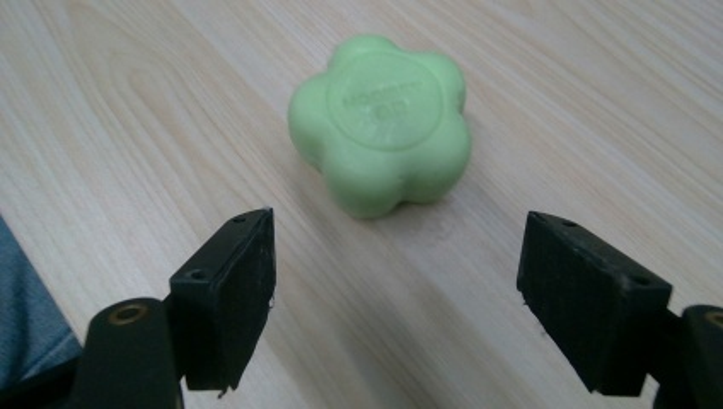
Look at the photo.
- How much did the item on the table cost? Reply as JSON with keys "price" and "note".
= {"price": null, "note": "can't tell the price from a photo"}
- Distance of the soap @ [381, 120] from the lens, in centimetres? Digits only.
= 11.9
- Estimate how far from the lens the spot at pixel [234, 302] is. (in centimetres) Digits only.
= 7.1
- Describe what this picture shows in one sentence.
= A green flower-shaped object with a round embossed top sits on a light wood-grain surface, with two black gripper fingers in the foreground and a bit of blue fabric at the left edge.
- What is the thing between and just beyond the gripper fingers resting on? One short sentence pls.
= The green, five-lobed object is resting on a light wood-grain surface.
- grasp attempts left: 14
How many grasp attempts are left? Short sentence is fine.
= There are 14 grasp attempts left.
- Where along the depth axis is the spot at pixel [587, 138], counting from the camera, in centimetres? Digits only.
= 16.2
